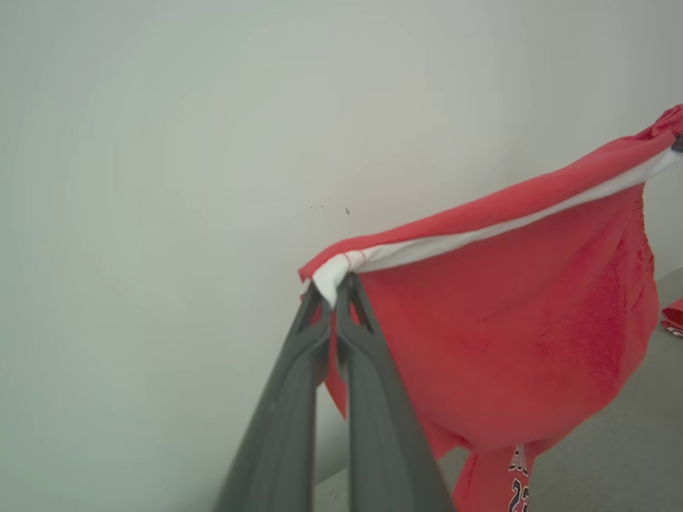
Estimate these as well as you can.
Input: Is the spot at (58, 26) at a shallower depth than the spot at (647, 418)?
a. No b. Yes
Output: b
Input: Is the spot at (534, 156) at a shallower depth than the spot at (181, 24)?
a. Yes b. No
Output: b
Input: how far away is the spot at (534, 156) from the spot at (647, 418)
a. 170 mm b. 306 mm
Output: b
